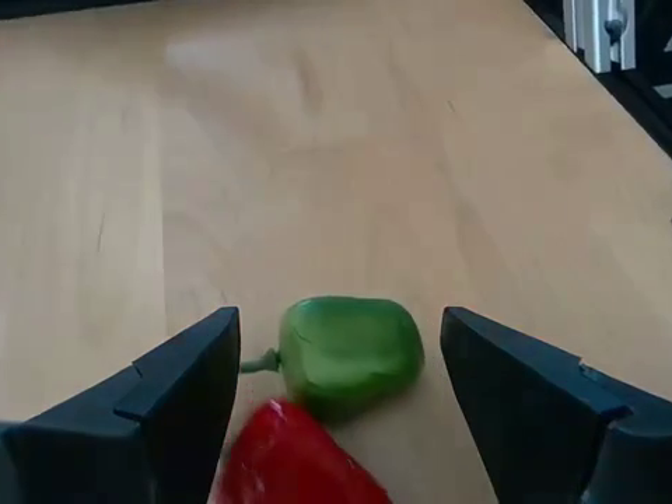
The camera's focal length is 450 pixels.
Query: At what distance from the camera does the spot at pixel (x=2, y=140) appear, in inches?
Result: Roughly 6.9 in from the viewpoint.
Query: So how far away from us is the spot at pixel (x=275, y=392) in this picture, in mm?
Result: Its depth is about 119 mm.
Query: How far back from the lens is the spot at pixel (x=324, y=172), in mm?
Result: About 167 mm from the camera.
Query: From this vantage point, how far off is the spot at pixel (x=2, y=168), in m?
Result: Estimated at 0.165 m.
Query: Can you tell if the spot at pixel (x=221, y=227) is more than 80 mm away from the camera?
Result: yes
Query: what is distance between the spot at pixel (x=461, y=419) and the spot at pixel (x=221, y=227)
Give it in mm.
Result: 93 mm
